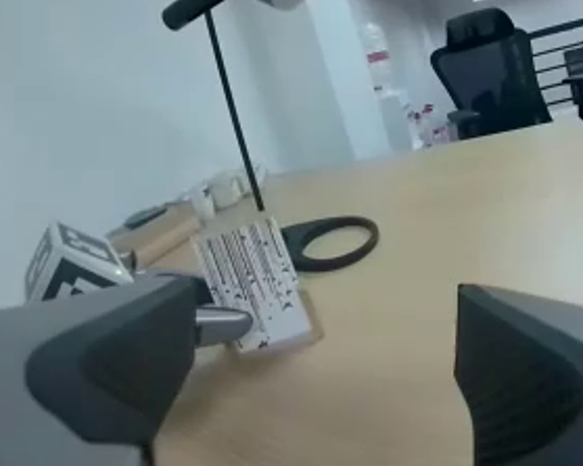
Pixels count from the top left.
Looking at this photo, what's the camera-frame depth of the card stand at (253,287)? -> 332 millimeters
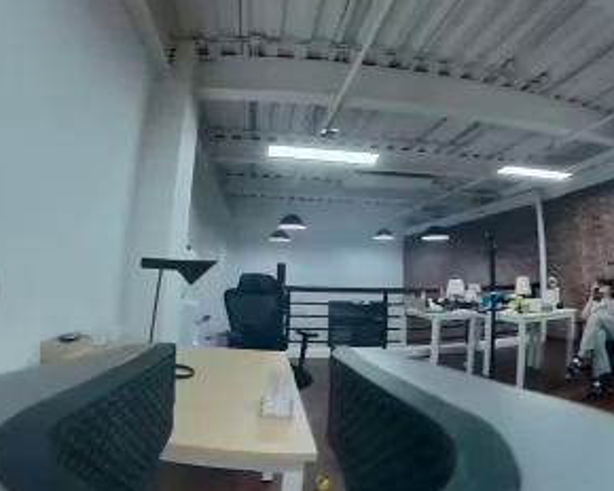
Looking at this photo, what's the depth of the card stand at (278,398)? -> 947 millimeters
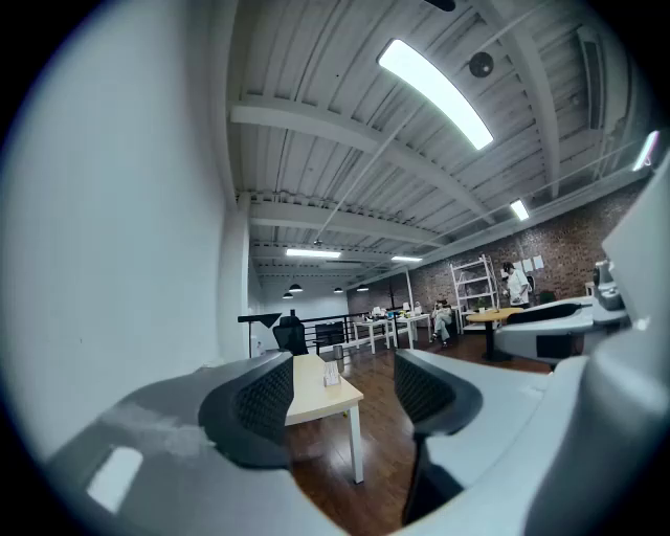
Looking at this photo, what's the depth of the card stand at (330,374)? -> 858 millimeters
